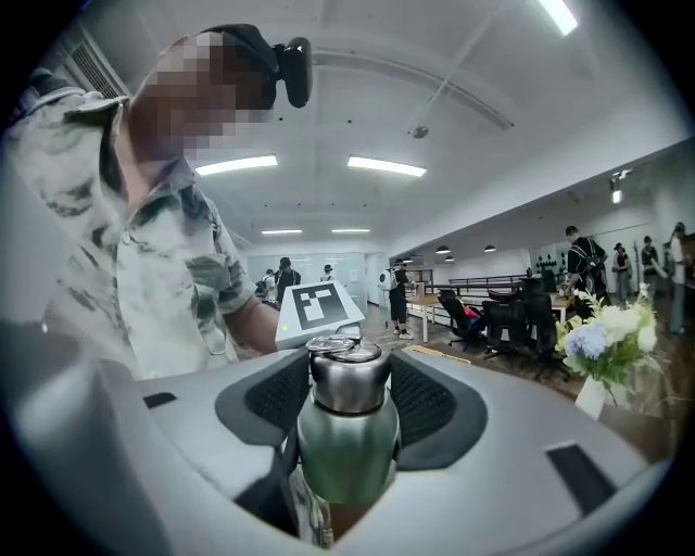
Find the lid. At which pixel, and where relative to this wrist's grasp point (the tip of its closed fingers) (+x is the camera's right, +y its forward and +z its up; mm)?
[351, 380], offset (7, -22, -9)

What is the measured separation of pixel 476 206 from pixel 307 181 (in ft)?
12.474

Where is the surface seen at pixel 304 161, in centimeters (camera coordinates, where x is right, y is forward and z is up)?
(-95.9, 299.1, 231.9)

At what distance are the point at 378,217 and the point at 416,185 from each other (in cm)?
229.3

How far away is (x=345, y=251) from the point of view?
6.325 metres

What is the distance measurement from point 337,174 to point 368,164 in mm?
1731

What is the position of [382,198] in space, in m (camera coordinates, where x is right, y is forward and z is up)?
(0.985, 4.744, 2.272)

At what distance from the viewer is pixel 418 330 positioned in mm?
3583

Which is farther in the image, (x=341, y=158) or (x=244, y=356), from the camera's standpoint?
(x=341, y=158)

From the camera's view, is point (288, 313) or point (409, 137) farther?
point (409, 137)

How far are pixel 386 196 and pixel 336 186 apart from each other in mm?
1556

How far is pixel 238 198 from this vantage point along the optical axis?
3904mm

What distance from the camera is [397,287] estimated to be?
316.8 cm

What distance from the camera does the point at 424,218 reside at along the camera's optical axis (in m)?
4.194

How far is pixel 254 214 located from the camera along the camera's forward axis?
16.287 ft

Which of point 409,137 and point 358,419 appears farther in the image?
point 409,137

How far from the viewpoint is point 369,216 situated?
233.54 inches

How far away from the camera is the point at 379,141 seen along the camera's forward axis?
8.381 feet
